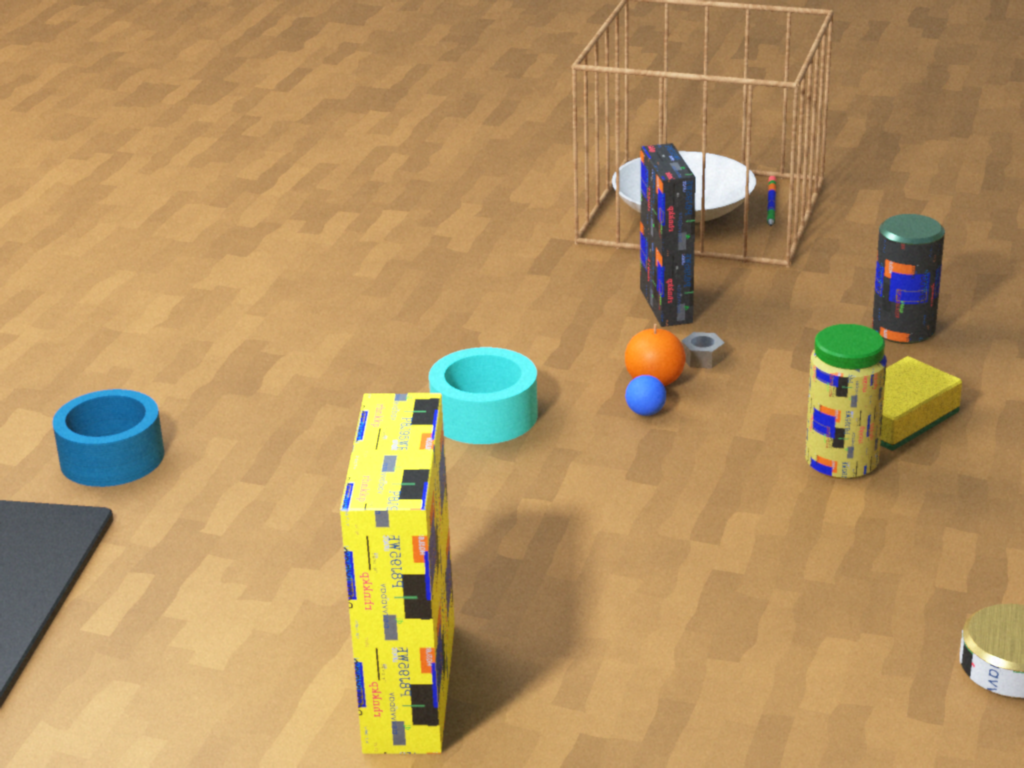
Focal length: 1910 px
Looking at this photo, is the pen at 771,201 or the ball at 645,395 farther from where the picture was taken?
The pen sits farther back.
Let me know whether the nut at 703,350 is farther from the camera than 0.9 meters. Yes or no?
yes
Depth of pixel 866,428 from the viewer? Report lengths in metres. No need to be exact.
I'd estimate 1.7 meters.
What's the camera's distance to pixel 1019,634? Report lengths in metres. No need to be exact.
Depth: 1.5 meters.
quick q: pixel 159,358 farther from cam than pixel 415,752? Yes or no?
yes
